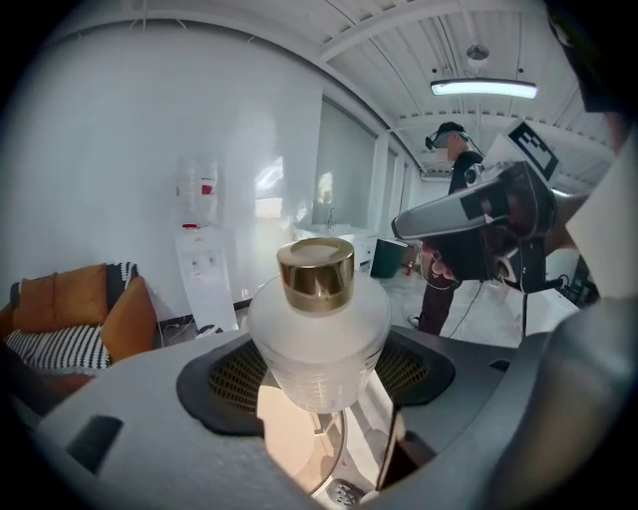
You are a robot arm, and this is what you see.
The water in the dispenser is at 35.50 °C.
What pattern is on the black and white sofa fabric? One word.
Striped
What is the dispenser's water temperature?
The water in the dispenser is at 35.50 °C.
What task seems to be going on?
A gripper seems to be picking up or holding a container with a shiny top.
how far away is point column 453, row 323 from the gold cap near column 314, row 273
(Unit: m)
2.39
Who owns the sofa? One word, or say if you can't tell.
Unknown
